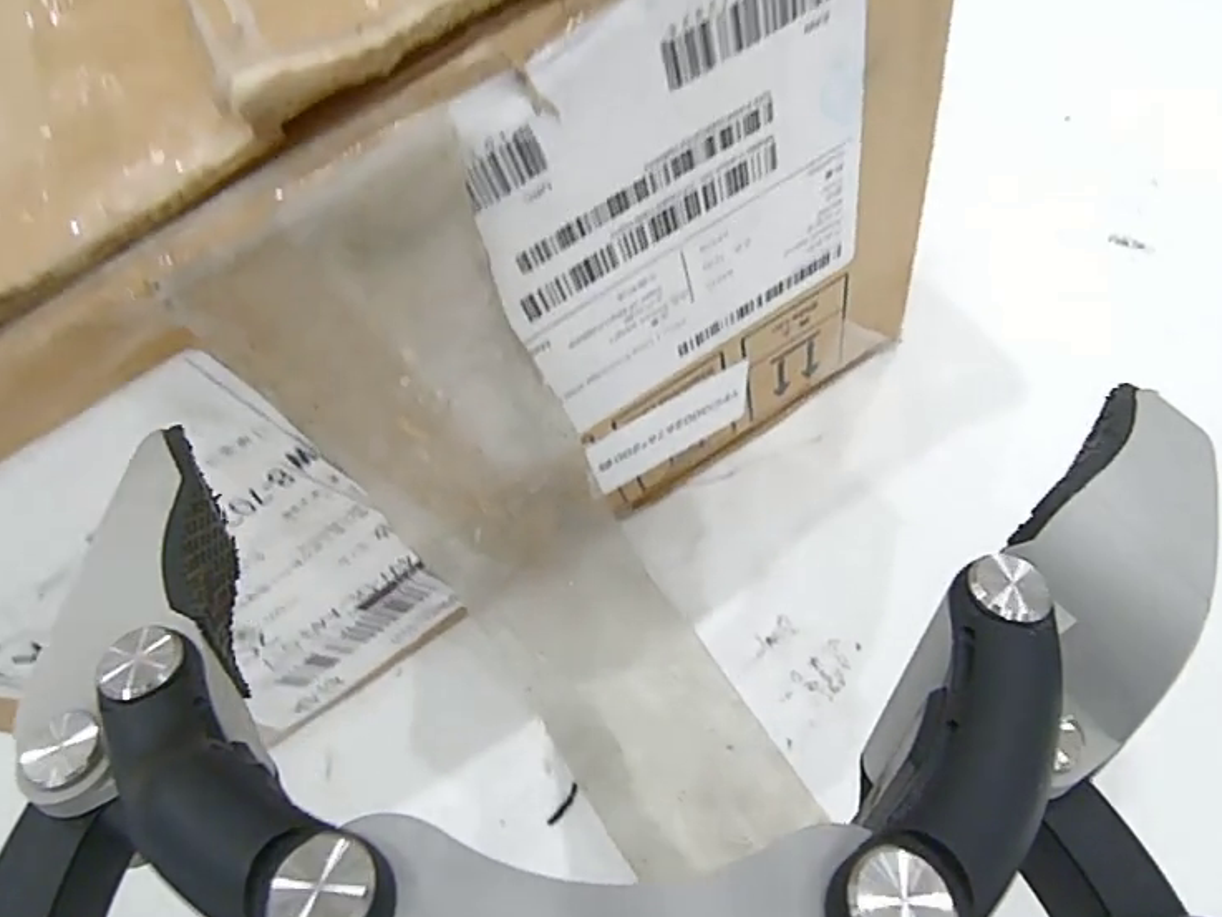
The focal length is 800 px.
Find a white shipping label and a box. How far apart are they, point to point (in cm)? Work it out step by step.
White shipping label: at (705, 408), depth ≈ 20.9 cm
Box: at (70, 68), depth ≈ 12.4 cm
Gap across the image ≈ 12.2 cm
Depth gap = 20.9 - 12.4 = 8.5 cm
Total distance = √(gap across the image² + depth gap²) = √(12.2² + 8.5²) = 14.9 cm
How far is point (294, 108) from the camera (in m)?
0.10
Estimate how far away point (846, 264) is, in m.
0.19
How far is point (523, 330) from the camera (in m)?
0.15
